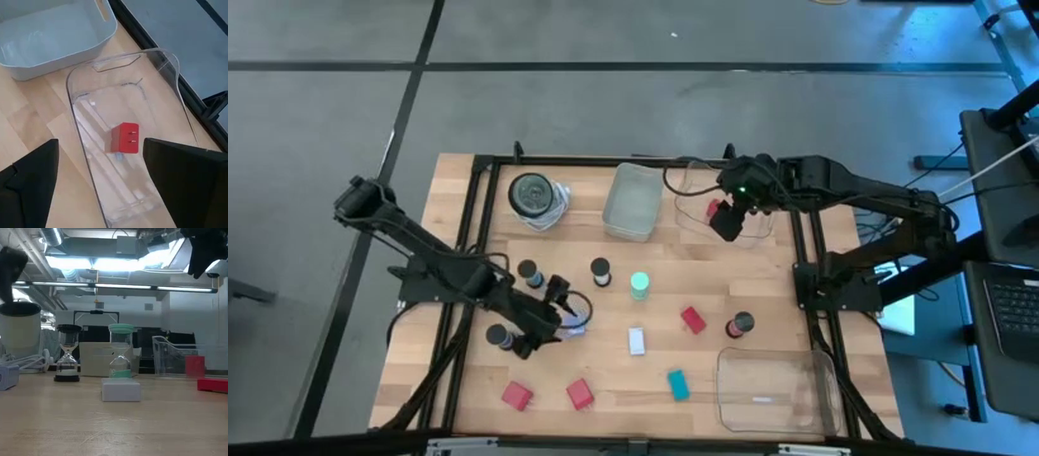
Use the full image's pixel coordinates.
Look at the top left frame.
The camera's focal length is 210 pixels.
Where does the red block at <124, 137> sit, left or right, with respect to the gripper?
Right
